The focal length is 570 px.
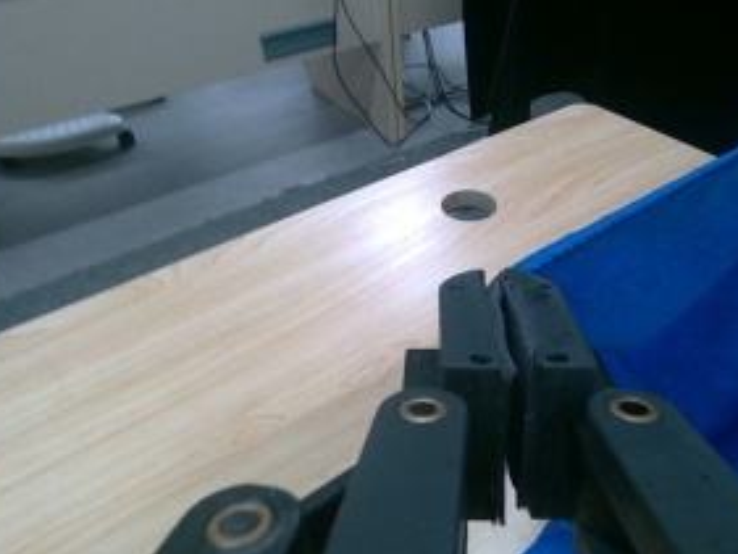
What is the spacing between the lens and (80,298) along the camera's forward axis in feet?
4.413

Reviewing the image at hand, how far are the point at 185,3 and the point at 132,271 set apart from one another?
62.4 cm

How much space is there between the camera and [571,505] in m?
0.076

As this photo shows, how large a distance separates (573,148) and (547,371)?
0.548m

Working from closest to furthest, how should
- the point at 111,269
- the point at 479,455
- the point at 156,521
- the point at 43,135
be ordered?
the point at 479,455, the point at 156,521, the point at 111,269, the point at 43,135

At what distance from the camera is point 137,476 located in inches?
12.99

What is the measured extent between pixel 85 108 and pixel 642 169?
1.262m

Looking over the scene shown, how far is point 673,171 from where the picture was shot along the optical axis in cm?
52.1

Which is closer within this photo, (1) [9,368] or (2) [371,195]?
(1) [9,368]

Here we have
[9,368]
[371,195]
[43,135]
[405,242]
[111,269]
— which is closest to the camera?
[9,368]

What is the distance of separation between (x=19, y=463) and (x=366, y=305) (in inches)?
8.86

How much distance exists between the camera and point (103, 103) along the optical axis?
138.4 cm

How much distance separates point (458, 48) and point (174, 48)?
1.301 m

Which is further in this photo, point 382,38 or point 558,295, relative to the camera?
point 382,38

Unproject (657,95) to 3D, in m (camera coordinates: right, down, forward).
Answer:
(0.706, -0.444, 1.322)

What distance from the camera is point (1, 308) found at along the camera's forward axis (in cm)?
133.9

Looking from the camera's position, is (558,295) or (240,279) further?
(240,279)

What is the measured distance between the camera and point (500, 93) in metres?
1.584

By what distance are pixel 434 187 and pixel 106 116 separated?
1589 millimetres

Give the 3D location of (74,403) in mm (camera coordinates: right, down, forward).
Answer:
(-181, 78, 375)

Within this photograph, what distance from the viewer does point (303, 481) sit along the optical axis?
31.5 centimetres

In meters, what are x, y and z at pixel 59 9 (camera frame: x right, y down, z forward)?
(-0.623, -0.545, 1.243)

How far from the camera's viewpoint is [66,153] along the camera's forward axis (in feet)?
6.137
